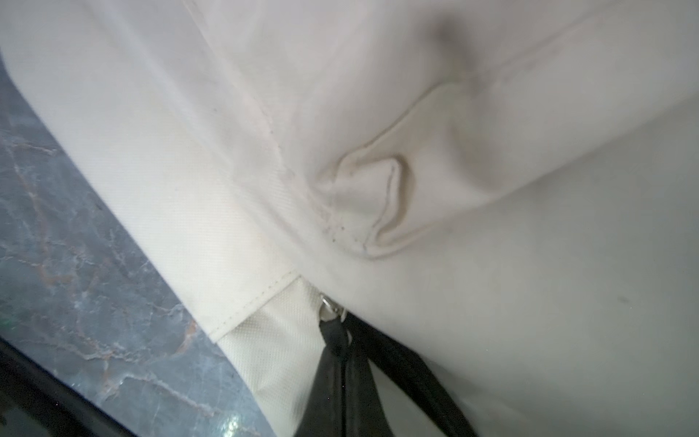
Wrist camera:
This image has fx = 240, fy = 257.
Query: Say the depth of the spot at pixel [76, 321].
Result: 5.8 in or so.
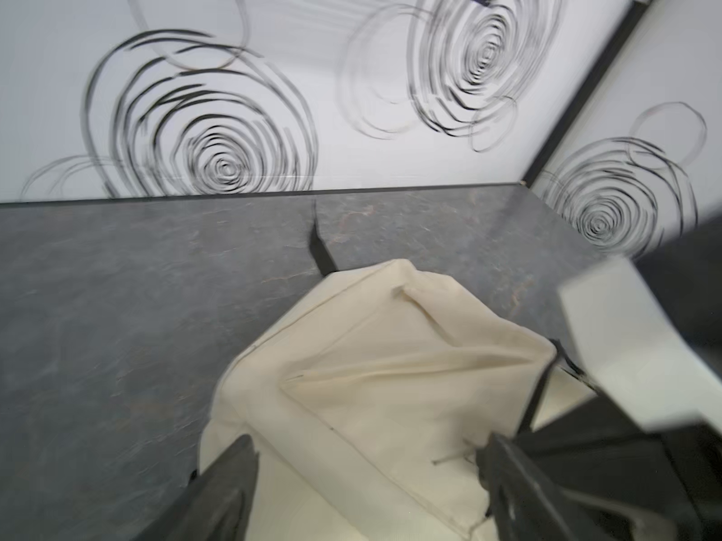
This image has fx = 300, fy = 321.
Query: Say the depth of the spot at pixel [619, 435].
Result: 4.5 in or so.
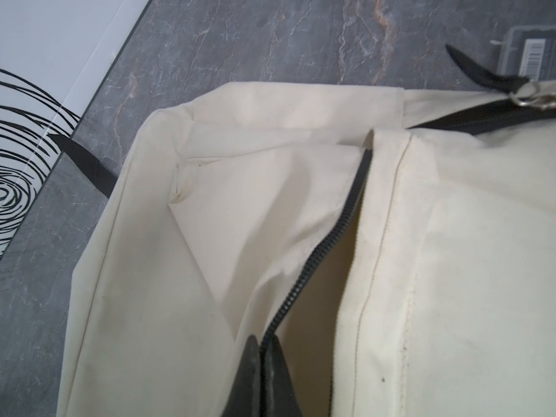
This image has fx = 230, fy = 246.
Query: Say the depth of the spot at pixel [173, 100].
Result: 10.5 in or so.
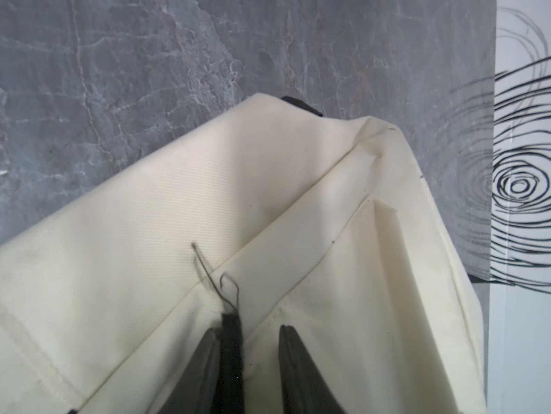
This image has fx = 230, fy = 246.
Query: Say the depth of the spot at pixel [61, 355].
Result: 3.0 in or so.
